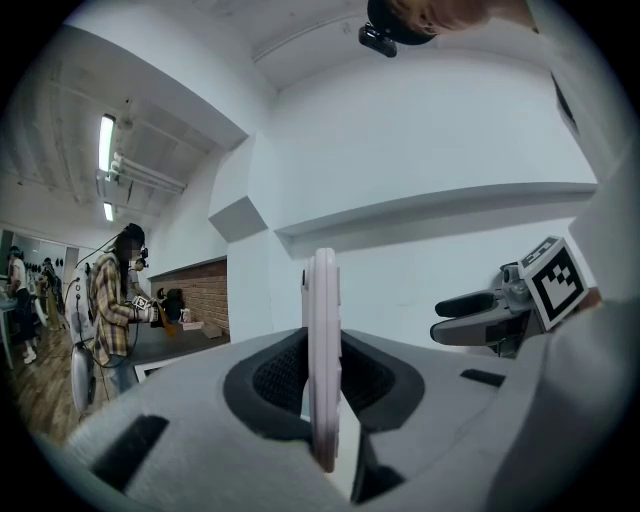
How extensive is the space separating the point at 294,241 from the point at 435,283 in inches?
30.87

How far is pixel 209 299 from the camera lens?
4.314 feet

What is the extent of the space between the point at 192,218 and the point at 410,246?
2172 mm

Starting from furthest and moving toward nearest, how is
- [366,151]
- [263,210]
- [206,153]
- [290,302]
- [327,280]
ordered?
[206,153] → [290,302] → [263,210] → [366,151] → [327,280]

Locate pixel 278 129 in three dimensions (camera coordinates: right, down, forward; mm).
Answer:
(-318, -964, 940)

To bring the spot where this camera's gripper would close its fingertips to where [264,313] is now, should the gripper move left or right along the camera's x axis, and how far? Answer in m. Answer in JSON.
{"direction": "left", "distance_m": 0.289}

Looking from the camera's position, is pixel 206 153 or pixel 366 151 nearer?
pixel 366 151

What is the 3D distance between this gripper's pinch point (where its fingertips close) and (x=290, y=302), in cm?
76.2

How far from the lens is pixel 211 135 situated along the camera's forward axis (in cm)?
70.5

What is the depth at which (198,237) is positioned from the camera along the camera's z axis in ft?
4.296

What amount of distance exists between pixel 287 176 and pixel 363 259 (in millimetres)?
630

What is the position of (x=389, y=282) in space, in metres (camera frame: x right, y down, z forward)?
(0.325, 0.130, 0.660)

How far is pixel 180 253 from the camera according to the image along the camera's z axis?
152.9 cm

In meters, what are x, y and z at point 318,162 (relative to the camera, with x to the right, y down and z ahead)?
(-0.007, -0.490, 0.727)

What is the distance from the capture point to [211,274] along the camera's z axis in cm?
133.8

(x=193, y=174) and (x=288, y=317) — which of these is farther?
(x=193, y=174)

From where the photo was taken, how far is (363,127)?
64.1 centimetres

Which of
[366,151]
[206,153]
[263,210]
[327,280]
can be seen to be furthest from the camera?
[206,153]

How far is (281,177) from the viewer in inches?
32.61

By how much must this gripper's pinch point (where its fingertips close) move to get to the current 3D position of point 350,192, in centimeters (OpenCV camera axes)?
(12.7, -32.8, 51.8)

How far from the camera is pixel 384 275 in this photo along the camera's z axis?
0.674 meters

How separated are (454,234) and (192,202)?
8.500ft

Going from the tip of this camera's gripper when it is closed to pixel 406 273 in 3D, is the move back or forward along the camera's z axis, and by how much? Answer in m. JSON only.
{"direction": "forward", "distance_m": 0.523}

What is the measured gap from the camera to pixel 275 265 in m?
0.768

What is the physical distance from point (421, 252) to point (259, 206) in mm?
816

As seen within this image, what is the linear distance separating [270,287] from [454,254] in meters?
0.883

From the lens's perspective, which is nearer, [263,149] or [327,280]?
[327,280]
